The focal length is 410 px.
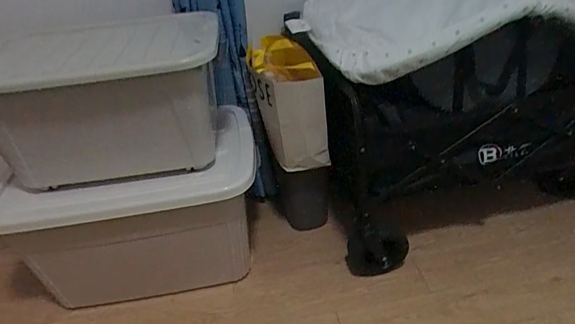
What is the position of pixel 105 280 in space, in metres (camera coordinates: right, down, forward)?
(-0.473, 0.307, 1.061)

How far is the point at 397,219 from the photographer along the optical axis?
3.889 feet

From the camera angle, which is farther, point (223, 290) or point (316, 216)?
point (316, 216)

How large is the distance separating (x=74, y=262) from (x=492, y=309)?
1072 mm

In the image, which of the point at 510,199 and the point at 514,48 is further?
the point at 510,199

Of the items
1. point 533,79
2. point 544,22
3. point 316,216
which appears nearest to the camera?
point 544,22

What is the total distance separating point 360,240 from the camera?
1212 millimetres

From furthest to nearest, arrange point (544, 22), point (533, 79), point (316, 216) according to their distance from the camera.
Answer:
point (316, 216), point (533, 79), point (544, 22)

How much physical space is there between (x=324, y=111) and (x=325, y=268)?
46.1 cm

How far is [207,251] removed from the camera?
107.1 centimetres

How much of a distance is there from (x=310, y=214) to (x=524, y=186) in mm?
668

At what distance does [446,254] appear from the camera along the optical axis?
1213 millimetres

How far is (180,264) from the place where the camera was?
108.0cm

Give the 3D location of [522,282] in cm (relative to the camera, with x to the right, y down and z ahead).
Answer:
(64.6, 33.0, 112.3)

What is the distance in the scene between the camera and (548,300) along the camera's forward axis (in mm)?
1070

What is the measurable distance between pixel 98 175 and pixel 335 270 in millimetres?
692

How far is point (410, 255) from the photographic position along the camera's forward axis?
118.8 cm

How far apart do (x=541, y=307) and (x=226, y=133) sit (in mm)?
934

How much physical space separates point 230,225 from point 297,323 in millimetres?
315

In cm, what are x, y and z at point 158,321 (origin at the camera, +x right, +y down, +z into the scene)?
(-33.6, 41.6, 107.0)

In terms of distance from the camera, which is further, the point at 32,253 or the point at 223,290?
the point at 223,290

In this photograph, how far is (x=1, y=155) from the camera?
0.926 meters

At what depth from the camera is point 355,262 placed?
47.11 inches
